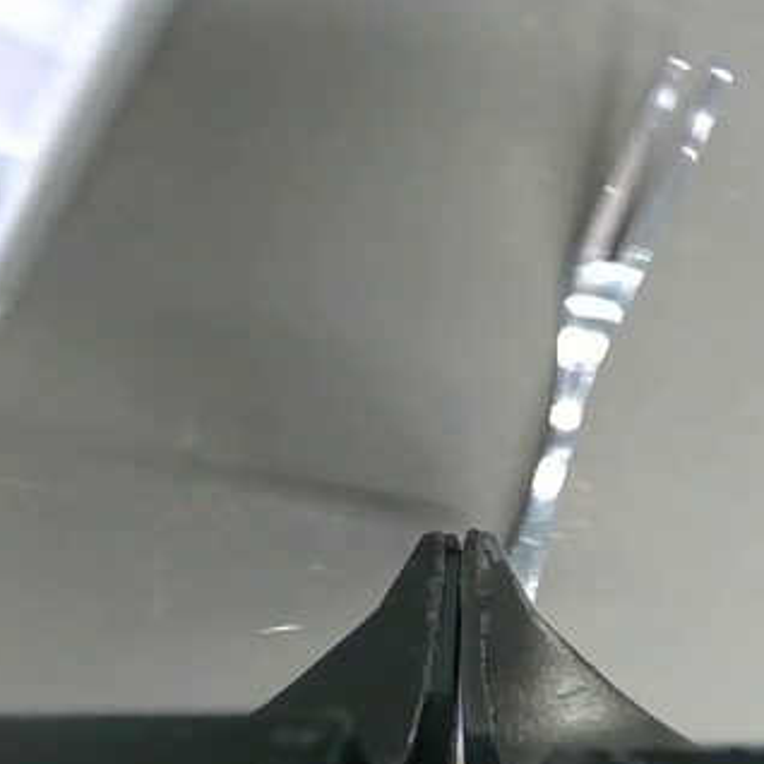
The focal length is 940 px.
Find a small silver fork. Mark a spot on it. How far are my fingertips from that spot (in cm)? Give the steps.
Where the fingertips would meet: pixel (460, 557), depth ≈ 14.9 cm
Small silver fork: pixel (616, 253), depth ≈ 13.8 cm
Forward = object depth − fingertip depth = 13.8 − 14.9 = -1.1 cm
Right of the fingertips ≈ 2.3 cm
Down from the fingertips ≈ -4.6 cm
Straight-line distance = √(forward² + right² + down²) = √((-1.1)² + 2.3² + (-4.6)²) = 5.3 cm
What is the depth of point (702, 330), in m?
0.146
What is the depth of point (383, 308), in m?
0.138
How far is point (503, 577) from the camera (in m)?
0.123
